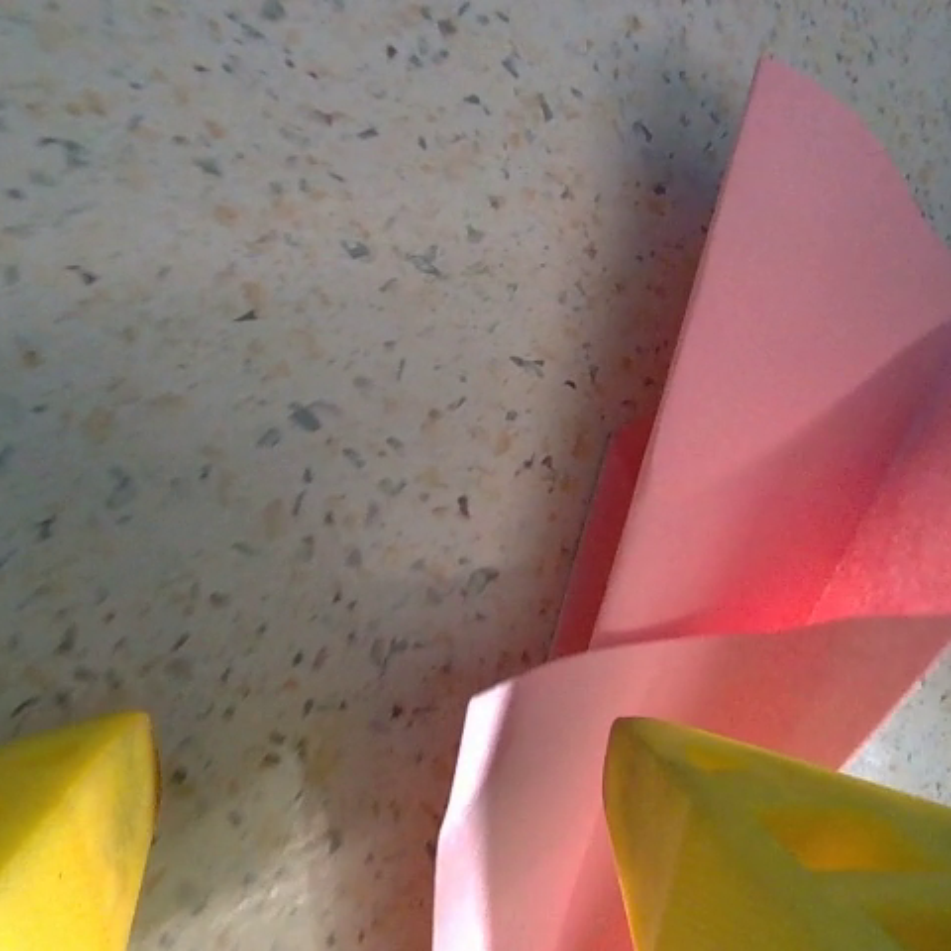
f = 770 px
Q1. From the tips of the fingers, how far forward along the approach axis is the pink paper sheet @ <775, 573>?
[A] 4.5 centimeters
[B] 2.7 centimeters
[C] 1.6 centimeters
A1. [A] 4.5 centimeters

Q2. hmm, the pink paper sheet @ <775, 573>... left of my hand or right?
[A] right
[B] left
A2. [A] right

